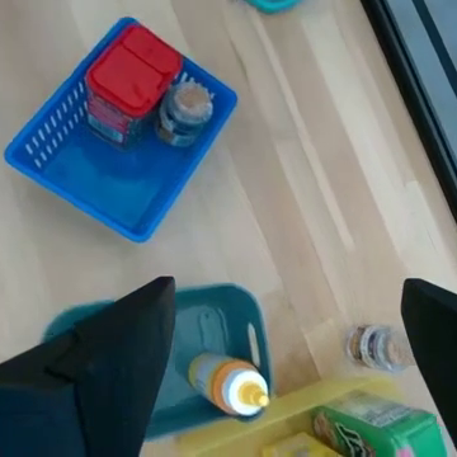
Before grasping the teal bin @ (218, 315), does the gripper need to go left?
Yes.
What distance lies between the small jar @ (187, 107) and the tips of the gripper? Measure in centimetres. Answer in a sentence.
Right now, the small jar @ (187, 107) is 25.5 centimetres from the gripper tips.
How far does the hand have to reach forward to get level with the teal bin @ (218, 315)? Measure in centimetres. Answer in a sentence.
In the pointing direction, the distance still to close between the jaws and the teal bin @ (218, 315) is 21.6 centimetres.
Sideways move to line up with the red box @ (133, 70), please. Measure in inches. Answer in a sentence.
Measured sideways from the fingers, the position of the red box @ (133, 70) is 3.8 inches left.
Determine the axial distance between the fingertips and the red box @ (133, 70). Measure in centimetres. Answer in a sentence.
The remaining forward travel before the fingers are even with the red box @ (133, 70) is 21.8 centimetres.
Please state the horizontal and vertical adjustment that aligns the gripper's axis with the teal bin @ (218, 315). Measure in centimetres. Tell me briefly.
Shift 4.2 centimetres left and 14.3 centimetres down.
